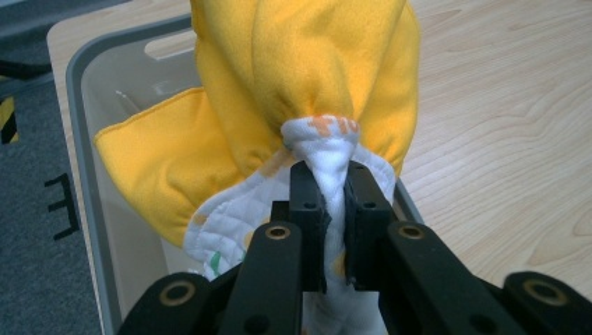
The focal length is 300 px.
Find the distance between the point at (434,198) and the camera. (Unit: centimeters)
28.7 cm
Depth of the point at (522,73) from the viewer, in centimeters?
34.7 cm
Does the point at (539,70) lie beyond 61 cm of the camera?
No
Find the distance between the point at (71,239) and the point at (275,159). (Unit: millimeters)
1051 mm
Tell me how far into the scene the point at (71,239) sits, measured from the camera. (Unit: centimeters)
89.7 cm
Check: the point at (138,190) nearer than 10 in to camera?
Yes
